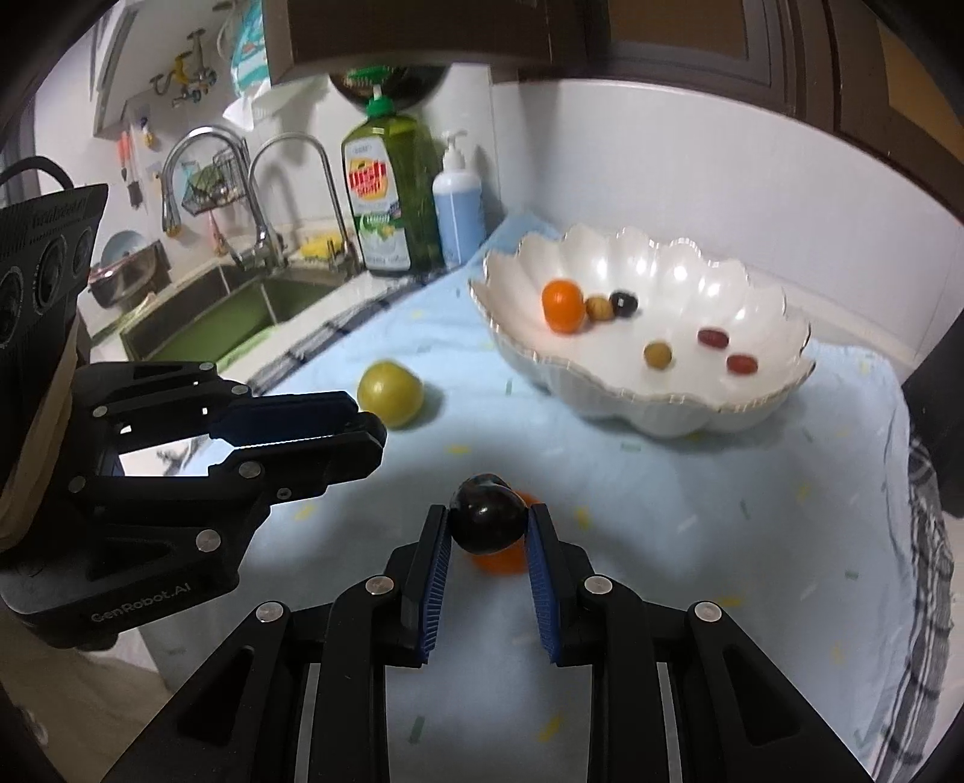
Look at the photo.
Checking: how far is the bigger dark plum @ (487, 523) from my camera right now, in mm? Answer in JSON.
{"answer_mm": 109}
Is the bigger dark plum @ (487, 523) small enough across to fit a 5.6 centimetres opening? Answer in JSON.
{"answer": true}
